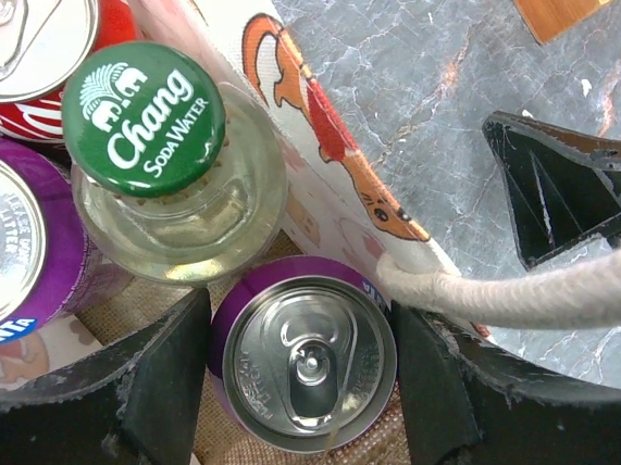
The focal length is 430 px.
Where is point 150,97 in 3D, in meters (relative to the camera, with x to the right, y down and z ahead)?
(-0.033, -0.028, 0.087)

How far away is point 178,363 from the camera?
0.11 m

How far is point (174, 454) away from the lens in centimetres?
10.1

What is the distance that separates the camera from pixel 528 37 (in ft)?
0.89

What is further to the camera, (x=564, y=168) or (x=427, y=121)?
(x=427, y=121)

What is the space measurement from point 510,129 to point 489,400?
162mm

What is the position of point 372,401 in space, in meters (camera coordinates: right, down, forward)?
(0.019, 0.052, 0.129)

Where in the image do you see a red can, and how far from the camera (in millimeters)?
(17, 37), 117 millimeters

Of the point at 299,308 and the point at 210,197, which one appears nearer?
the point at 210,197

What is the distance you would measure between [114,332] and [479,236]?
218 millimetres

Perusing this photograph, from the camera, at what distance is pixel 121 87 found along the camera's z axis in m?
0.09

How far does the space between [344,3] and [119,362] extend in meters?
0.24

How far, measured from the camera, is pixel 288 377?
0.13 m

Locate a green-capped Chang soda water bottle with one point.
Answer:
(159, 155)

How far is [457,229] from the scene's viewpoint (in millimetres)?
259

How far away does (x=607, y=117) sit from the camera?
27.9 centimetres

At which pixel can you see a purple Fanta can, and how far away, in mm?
[7,243], 116 mm

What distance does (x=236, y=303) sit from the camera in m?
0.13

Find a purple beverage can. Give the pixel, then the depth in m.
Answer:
[306, 353], 0.127 m
